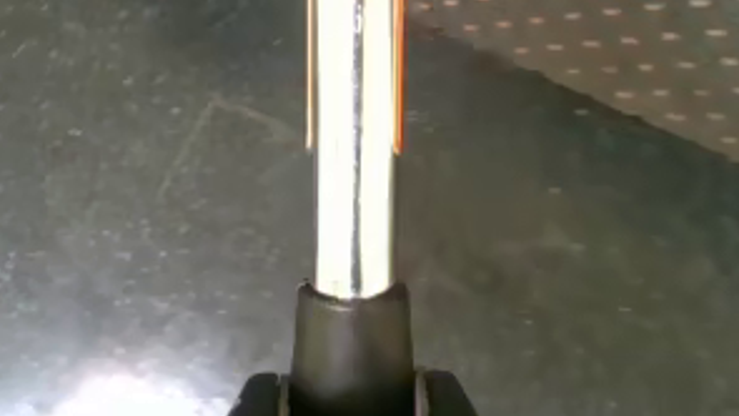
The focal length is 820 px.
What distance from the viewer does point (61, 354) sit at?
36.6cm

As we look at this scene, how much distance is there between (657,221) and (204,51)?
0.228 meters

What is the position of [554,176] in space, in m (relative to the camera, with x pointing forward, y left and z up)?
(0.383, -0.086, 0.015)

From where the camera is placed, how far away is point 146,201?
381mm

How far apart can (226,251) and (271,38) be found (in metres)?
0.106

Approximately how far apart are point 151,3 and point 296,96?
0.292ft

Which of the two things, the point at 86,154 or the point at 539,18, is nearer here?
the point at 539,18

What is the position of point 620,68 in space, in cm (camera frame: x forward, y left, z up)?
(36.0, -11.0, 6.2)

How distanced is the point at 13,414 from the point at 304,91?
19.4cm

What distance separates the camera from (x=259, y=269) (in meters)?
0.374

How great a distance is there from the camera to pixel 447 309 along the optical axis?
37.1 cm

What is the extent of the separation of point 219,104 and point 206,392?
13.3cm

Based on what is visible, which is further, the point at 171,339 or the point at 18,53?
the point at 18,53

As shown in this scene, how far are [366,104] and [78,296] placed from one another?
32.0 centimetres

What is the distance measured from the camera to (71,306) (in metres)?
0.370

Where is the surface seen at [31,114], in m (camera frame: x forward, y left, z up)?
(0.390, 0.164, 0.046)

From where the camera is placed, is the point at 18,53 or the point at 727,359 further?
the point at 18,53

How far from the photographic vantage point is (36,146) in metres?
0.386

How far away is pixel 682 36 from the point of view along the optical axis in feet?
1.066

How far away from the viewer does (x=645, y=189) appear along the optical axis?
381mm

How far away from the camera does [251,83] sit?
39.2 cm
